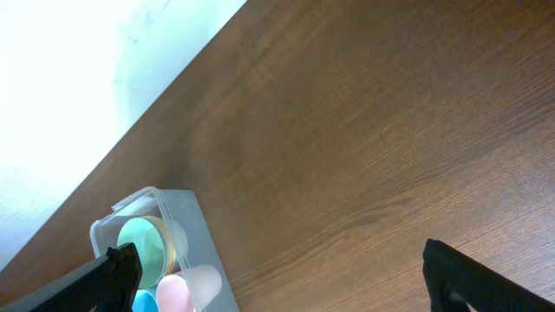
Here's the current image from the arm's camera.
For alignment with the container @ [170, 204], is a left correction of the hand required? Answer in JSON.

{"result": true}

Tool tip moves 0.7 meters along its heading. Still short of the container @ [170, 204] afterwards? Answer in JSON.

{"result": false}

